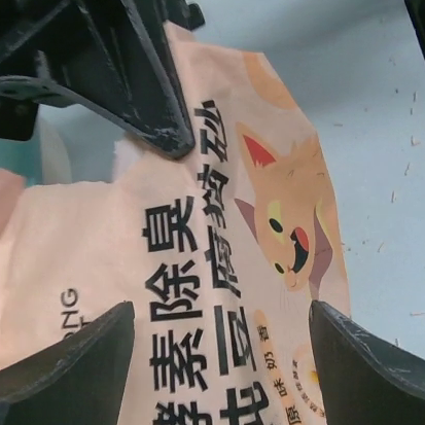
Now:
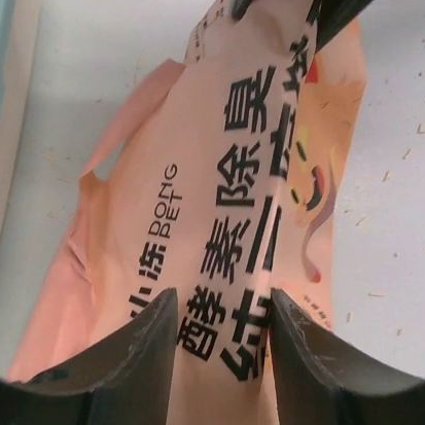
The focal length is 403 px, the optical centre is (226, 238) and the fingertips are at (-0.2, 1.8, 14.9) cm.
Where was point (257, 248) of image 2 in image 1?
[224, 351]
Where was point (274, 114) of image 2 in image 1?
[202, 235]
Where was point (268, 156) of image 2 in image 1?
[206, 272]
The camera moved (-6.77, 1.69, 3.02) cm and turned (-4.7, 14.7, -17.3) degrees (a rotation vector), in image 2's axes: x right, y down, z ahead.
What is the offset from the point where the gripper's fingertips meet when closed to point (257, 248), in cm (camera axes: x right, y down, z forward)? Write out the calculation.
Same point in image 1: (224, 351)
Lens distortion: small
Corrected for the turn = (224, 351) rotated by (4.7, -14.7, 17.3) degrees = (91, 299)
Disparity in x = 91 - 257 = -166 px
Pixels from centre = 91 - 226 = -135 px
Depth = (focal length * move right - pixels from centre * move ahead) / disparity = (403 * (-6.77) - (-135) * 3.02) / (-166) = (-2728.31 - (-407.7)) / (-166) = -2320.61 / (-166) = 14.0 cm
Right of the camera = (x - centre x) * depth / focal length = (257 - 226) * 14.0 / 403 = 1.1 cm
Down from the camera = (y - centre y) * depth / focal length = (248 - 238) * 14.0 / 403 = 0.3 cm
Offset = (right, down, depth) - fingertips = (1.1, 0.3, 14.0) - (-0.2, 1.8, 14.9) = (1.3, -1.5, -0.9) cm
Between the fingers? maybe
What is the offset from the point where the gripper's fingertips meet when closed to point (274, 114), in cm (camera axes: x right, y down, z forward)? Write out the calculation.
Same point in image 1: (202, 235)
Lens distortion: small
Corrected for the turn = (202, 235) rotated by (4.7, -14.7, 17.3) degrees = (103, 178)
Disparity in x = 103 - 274 = -171 px
Pixels from centre = 103 - 226 = -123 px
Depth = (focal length * move right - pixels from centre * move ahead) / disparity = (403 * (-6.77) - (-123) * 3.02) / (-171) = (-2728.31 - (-371.46)) / (-171) = -2356.85 / (-171) = 13.8 cm
Right of the camera = (x - centre x) * depth / focal length = (274 - 226) * 13.8 / 403 = 1.6 cm
Down from the camera = (y - centre y) * depth / focal length = (114 - 238) * 13.8 / 403 = -4.2 cm
Offset = (right, down, depth) - fingertips = (1.6, -4.2, 13.8) - (-0.2, 1.8, 14.9) = (1.8, -6.0, -1.1) cm
Between the fingers? no
